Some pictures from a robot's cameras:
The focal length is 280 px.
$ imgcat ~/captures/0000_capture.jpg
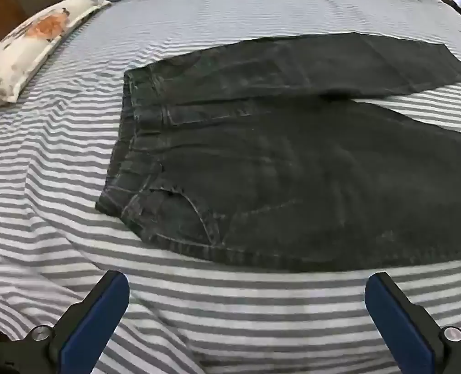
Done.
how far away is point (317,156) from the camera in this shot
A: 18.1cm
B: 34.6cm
B: 34.6cm
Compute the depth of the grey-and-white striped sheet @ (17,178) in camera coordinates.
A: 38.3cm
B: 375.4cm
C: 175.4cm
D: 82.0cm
A: 38.3cm
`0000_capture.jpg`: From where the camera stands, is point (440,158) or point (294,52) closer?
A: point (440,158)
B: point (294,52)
A: point (440,158)
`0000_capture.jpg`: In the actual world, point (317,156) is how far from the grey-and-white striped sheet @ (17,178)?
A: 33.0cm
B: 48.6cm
B: 48.6cm
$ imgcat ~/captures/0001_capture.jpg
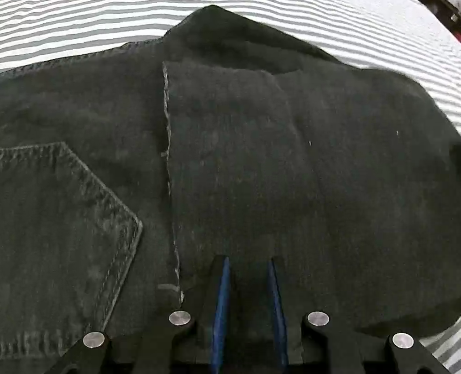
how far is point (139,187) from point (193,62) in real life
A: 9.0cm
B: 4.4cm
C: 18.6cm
A: 9.0cm
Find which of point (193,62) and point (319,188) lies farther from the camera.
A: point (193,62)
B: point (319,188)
A: point (193,62)
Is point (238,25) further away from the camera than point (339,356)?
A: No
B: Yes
B: Yes
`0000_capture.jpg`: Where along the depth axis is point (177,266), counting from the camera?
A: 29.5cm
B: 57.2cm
A: 29.5cm
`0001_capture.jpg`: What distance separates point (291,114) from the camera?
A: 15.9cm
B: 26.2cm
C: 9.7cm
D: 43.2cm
A: 15.9cm
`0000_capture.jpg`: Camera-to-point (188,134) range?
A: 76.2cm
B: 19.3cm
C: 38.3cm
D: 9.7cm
C: 38.3cm
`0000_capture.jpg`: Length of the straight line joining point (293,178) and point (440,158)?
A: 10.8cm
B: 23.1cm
B: 23.1cm
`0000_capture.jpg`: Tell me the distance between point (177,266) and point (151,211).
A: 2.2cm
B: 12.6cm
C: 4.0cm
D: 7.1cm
D: 7.1cm
